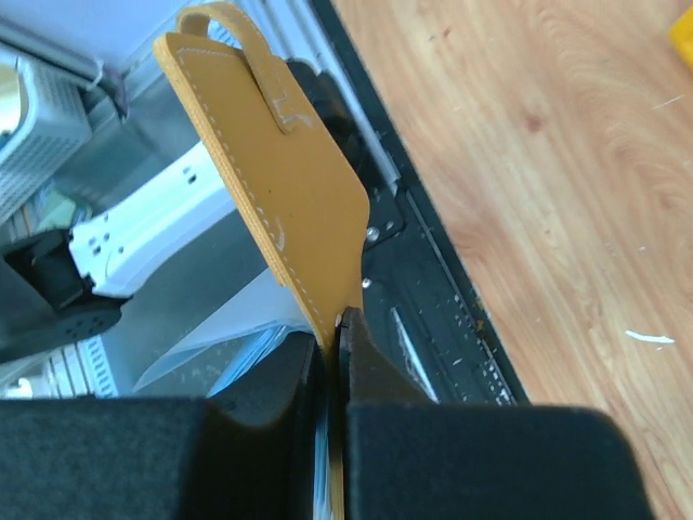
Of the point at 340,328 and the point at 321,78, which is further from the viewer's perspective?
the point at 321,78

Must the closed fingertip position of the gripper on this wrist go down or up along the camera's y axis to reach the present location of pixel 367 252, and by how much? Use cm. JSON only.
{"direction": "up", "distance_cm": 2.6}

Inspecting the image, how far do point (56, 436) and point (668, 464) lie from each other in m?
0.457

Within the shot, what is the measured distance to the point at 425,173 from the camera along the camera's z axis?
0.462 m

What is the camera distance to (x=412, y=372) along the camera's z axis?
451 millimetres

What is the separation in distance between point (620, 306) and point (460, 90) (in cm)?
24.5

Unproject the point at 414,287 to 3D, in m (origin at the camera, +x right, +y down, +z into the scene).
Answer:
(0.067, 0.027, 0.460)

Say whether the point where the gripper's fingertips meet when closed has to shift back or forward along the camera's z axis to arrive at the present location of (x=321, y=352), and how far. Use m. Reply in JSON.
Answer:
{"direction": "back", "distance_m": 0.041}

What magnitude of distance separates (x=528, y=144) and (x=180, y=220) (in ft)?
1.031

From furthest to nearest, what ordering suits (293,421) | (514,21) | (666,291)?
1. (514,21)
2. (666,291)
3. (293,421)

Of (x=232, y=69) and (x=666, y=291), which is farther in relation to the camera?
(x=666, y=291)

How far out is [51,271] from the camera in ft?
1.304

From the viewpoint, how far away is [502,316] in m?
0.423

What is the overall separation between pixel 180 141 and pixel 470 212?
15.41 inches

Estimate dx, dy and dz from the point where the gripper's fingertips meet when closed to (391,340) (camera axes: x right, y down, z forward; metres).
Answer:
(0.048, 0.061, 0.313)

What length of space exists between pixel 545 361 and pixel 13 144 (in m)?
0.658

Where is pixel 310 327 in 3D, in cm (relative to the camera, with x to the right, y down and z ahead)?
(-0.9, 1.7, 11.8)

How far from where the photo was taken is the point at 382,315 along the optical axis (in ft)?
1.538

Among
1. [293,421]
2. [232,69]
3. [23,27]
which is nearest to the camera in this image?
[293,421]

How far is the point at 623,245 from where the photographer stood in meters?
0.385

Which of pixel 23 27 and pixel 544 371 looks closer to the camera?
pixel 544 371

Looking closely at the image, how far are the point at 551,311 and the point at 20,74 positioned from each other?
2.176 ft

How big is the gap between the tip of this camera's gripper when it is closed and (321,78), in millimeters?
288

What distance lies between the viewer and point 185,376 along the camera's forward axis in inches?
23.42

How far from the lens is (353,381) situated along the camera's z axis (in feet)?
0.278

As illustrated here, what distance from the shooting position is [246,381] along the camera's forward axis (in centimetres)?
8.7

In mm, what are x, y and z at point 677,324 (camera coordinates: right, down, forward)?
(266, 52, 366)
